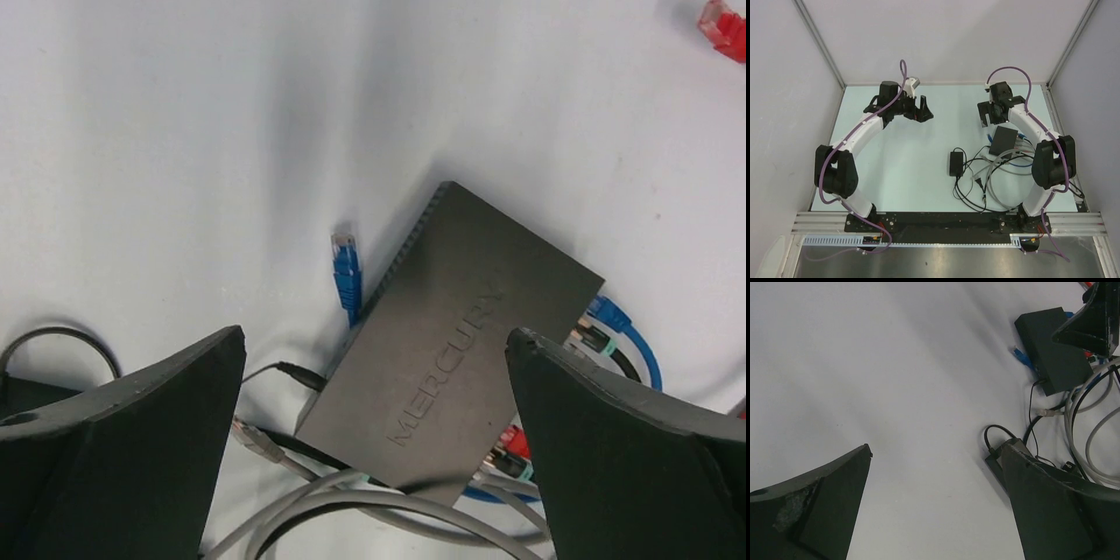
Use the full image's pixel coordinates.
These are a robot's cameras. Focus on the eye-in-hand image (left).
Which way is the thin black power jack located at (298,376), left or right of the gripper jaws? left
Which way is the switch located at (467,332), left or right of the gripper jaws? right
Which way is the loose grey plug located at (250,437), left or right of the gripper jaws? left
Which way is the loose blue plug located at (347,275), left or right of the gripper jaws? left
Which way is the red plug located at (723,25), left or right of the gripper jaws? right
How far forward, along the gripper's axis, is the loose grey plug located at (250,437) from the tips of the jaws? 1.5 centimeters
